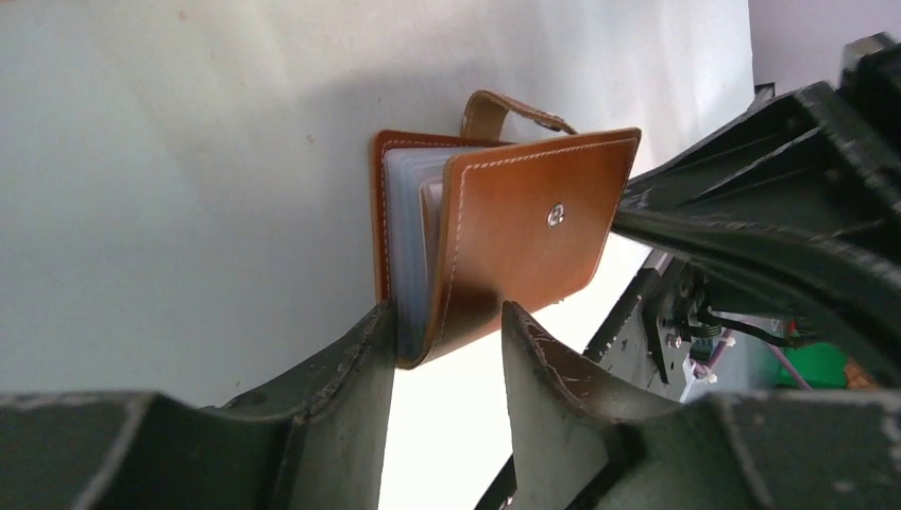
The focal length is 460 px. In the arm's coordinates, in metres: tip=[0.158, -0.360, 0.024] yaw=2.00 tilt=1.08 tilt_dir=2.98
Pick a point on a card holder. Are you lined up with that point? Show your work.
Card holder: pixel (530, 193)
Going straight down, the gripper lands at: (448, 310)
Error right in the image ≈ 0.008 m
Error up in the image ≈ 0.037 m
Image right, in the arm's axes = (cos(yaw), sin(yaw)) = (cos(2.00), sin(2.00)) = (-0.416, 0.909)
Image up, in the arm's axes = (-sin(yaw), cos(yaw)) = (-0.909, -0.416)
Move = error right × image right + error up × image up = 0.008 × (-0.416, 0.909) + 0.037 × (-0.909, -0.416) = (-0.037, -0.008) m
Goal = tip + move = (0.158, -0.360) + (-0.037, -0.008) = (0.121, -0.368) m
Distance to move = √((-0.037)² + (-0.008)²) = 0.038 m
Lined up (within 0.02 m)? 0.038 ≥ 0.02, so no
